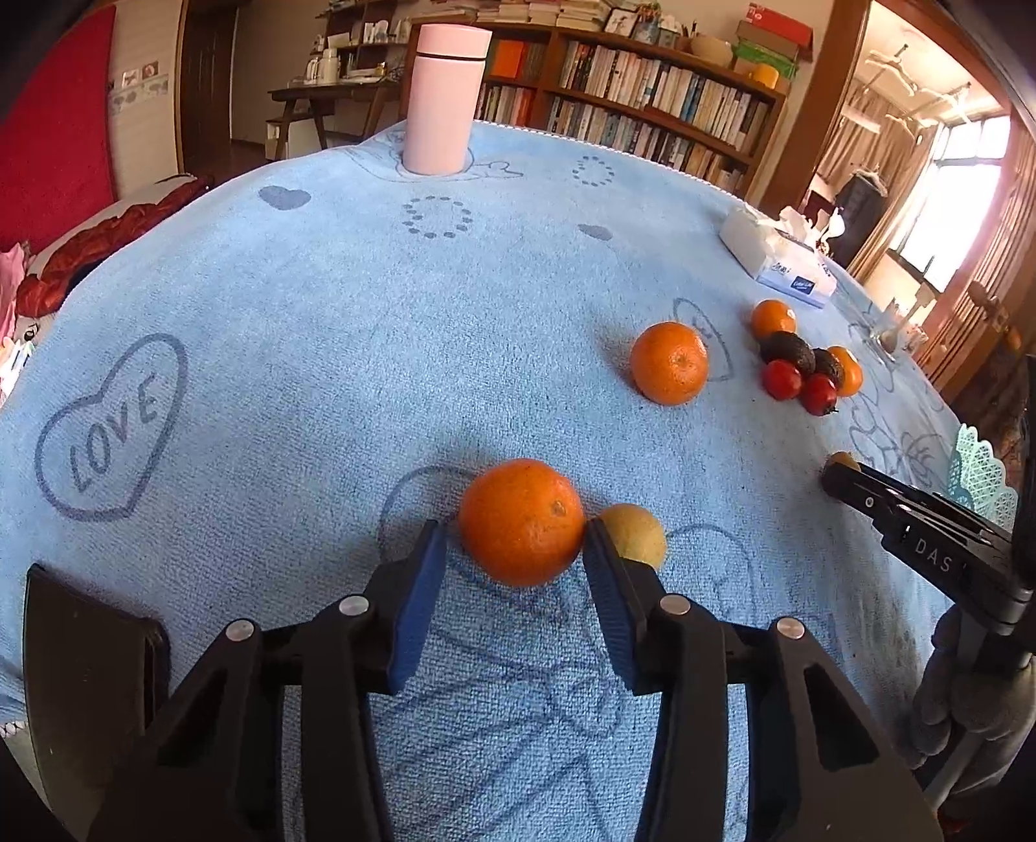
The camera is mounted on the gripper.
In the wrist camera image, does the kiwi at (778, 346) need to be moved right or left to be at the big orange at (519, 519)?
left

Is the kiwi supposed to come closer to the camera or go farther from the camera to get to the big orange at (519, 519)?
closer

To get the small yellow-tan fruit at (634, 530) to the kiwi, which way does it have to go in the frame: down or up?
up

